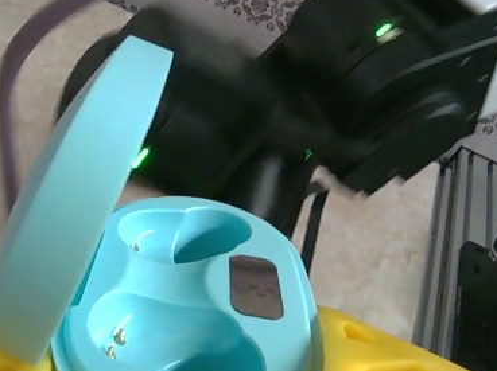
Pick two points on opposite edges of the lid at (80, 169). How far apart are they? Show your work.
Actual size ≈ 4.9 cm
Endpoints: (1, 349), (138, 39)
Apparent size = √((138 - 1)² + (349 - 39)²) = 339 px
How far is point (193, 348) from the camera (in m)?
0.079
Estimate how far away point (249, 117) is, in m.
0.207
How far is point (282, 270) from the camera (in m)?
0.090
